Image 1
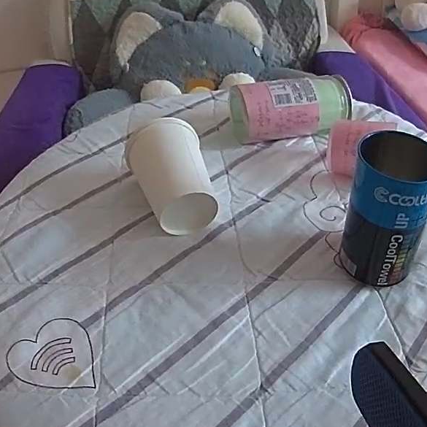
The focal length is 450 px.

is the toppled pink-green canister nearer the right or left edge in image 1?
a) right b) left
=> a)
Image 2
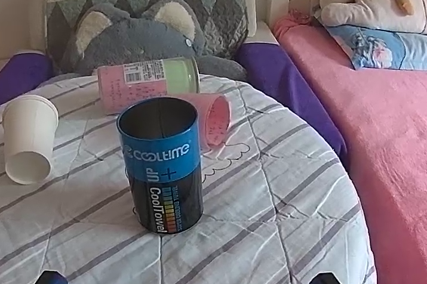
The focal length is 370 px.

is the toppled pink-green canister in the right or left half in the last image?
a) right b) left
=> b)
